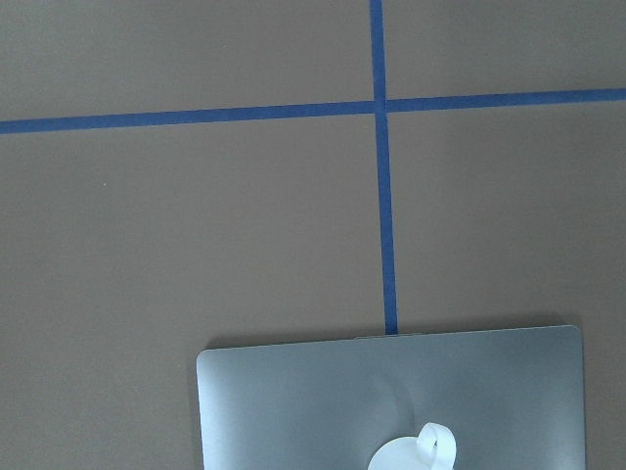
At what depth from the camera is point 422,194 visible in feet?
1.200

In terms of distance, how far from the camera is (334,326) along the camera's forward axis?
36.9 cm

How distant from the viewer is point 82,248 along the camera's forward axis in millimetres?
365

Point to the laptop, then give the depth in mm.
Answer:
[313,393], 362 mm

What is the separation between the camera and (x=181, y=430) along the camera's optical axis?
372 millimetres

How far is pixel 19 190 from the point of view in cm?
36.3

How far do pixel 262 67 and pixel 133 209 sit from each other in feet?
0.502

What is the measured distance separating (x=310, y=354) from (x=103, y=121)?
248 mm

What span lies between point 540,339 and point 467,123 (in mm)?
181

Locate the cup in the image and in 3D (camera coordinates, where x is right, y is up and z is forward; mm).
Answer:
(415,456), at (79, -170, 352)

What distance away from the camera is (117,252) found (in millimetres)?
365

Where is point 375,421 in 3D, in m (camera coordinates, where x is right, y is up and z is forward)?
(0.050, -0.147, 0.362)

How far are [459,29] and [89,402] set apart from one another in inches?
16.67

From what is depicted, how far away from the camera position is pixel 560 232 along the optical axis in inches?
14.48

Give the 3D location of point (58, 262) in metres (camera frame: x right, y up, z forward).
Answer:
(-0.205, -0.021, 0.365)

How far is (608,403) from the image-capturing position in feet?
1.227
